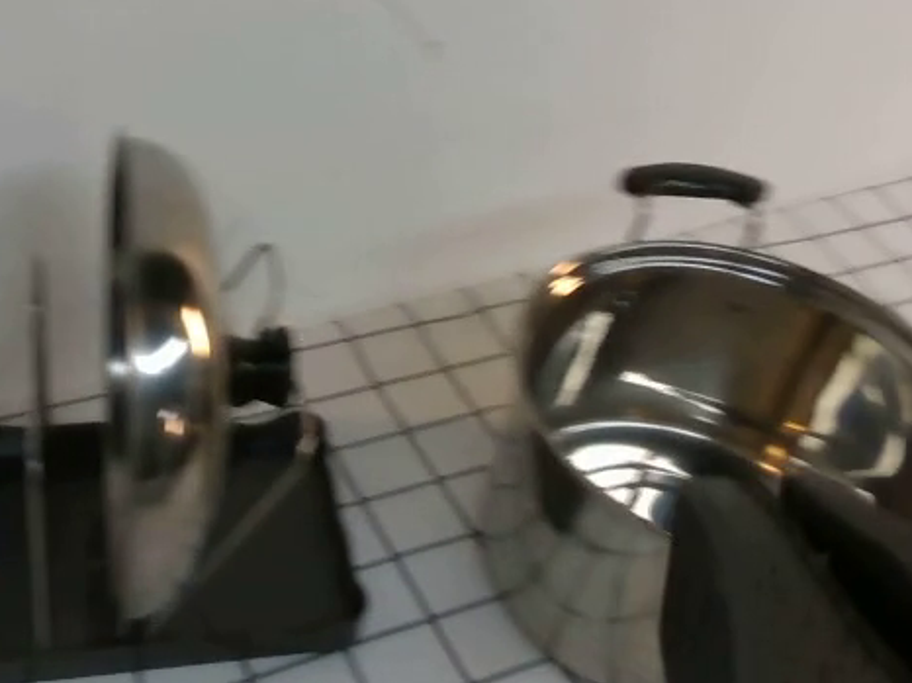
**Question:** What's the biggest dimension of the lid at <167, 341>?
**Answer:** 183 mm

**Question:** Before I pick it up, is the lid at <167, 341> wider than 16 mm?
**Answer:** yes

**Question:** For this image, determine the depth of the pot at <680, 361>.
**Answer:** 665 mm

